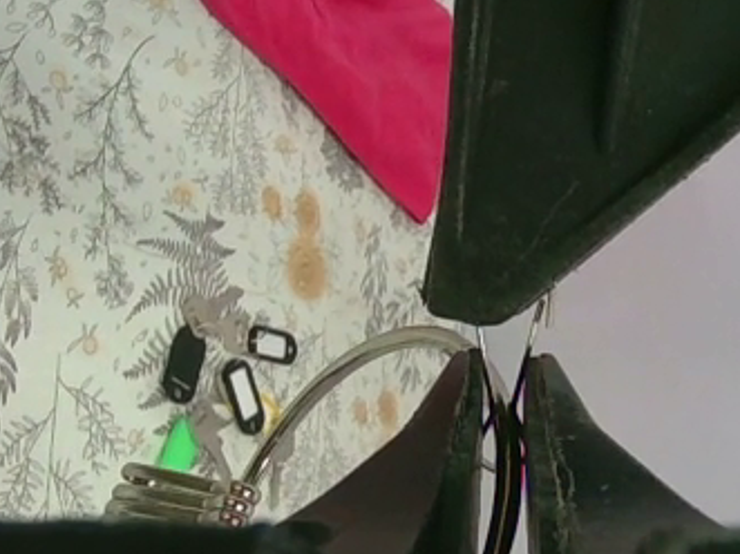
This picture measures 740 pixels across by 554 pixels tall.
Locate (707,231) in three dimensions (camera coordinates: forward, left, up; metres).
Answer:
(0.739, -0.297, 0.040)

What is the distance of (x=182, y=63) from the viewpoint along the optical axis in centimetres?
53.9

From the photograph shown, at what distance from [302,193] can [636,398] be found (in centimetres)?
33.6

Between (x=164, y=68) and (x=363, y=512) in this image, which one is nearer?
(x=363, y=512)

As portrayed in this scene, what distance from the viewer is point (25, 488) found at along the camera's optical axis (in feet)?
1.41

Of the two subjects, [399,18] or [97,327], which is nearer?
[97,327]

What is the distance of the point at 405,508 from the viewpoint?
8.2 centimetres

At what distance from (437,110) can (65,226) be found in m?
0.38

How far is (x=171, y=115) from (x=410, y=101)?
9.77 inches

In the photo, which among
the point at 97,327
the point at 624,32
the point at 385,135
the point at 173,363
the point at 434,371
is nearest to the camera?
the point at 624,32

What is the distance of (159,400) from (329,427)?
15.6 cm

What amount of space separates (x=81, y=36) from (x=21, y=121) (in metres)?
0.06

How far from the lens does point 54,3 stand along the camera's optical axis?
46.8 centimetres

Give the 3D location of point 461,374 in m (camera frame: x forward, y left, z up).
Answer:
(0.130, -0.014, -0.014)

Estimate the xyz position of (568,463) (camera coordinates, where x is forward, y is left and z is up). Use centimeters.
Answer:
(9.2, -2.1, -2.0)

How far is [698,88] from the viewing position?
119 millimetres

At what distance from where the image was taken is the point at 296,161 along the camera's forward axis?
0.62 meters

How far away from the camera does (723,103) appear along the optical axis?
0.388 ft

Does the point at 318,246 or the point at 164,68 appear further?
the point at 318,246

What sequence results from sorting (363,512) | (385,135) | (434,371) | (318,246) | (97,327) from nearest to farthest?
(363,512) < (97,327) < (318,246) < (385,135) < (434,371)

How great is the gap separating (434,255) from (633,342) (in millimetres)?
654

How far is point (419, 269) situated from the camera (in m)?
0.75

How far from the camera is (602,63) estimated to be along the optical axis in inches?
4.80
